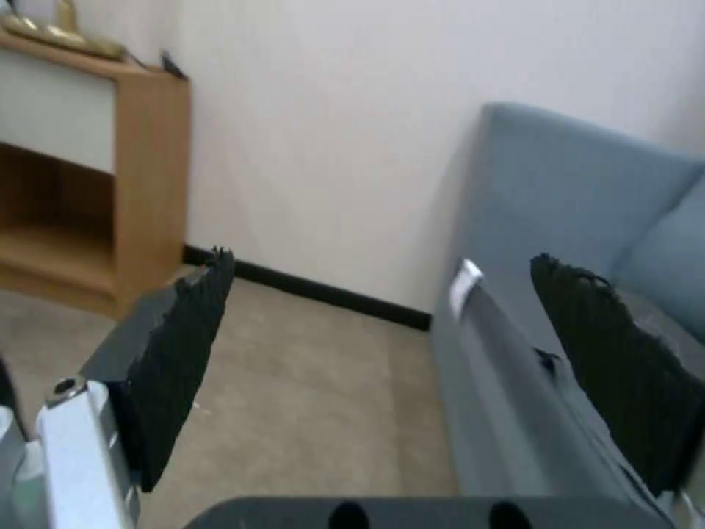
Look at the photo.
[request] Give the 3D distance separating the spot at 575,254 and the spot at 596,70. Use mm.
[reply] Around 414mm.
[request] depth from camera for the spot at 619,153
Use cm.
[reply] The spot at 619,153 sits about 89.1cm away.
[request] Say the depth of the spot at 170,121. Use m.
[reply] Around 0.946m.
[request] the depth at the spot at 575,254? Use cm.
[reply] It's about 92.6cm away.
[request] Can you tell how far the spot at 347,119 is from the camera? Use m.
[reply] I'd estimate 1.058m.
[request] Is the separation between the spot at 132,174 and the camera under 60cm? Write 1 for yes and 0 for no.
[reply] 0
